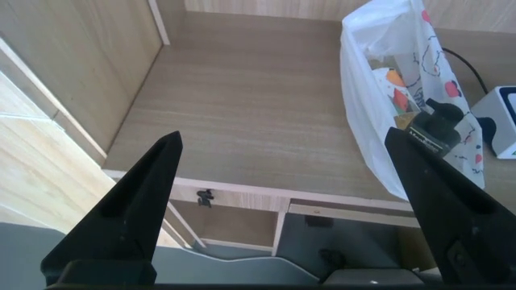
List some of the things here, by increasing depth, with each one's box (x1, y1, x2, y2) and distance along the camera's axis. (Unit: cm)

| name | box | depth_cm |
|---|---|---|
| black bottle | [406, 98, 464, 157] | 35.2 |
| white electronic device | [471, 86, 516, 159] | 44.1 |
| white plastic bag | [340, 0, 485, 200] | 48.8 |

